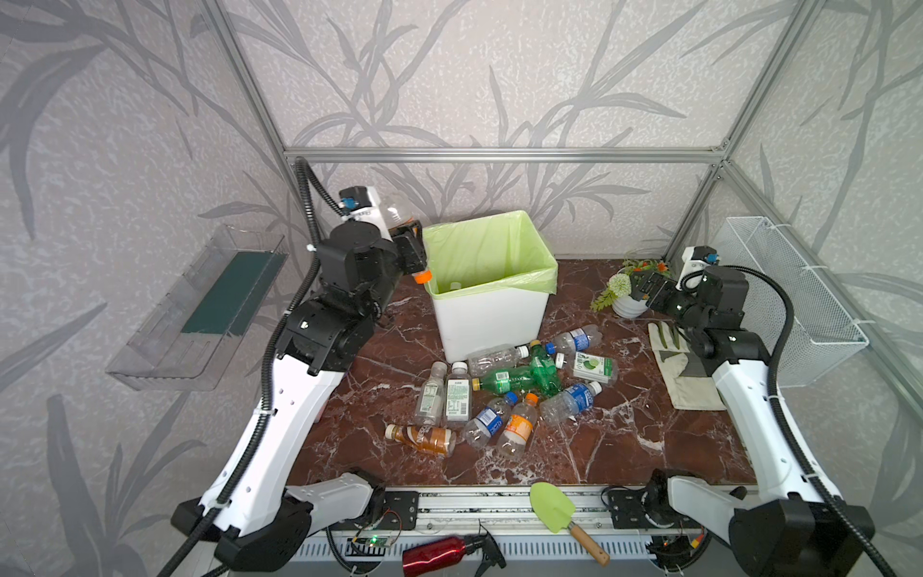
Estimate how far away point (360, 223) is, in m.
0.43
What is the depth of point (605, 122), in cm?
92.8
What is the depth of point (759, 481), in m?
0.43
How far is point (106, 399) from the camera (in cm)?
53.4
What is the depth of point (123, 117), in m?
0.56
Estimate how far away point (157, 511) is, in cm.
61.9
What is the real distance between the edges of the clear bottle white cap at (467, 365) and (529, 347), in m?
0.17
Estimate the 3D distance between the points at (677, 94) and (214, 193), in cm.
109.7
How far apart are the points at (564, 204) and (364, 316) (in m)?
0.87
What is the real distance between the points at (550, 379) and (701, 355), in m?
0.43
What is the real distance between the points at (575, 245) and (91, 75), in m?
1.17
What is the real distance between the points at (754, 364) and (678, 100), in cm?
70.3
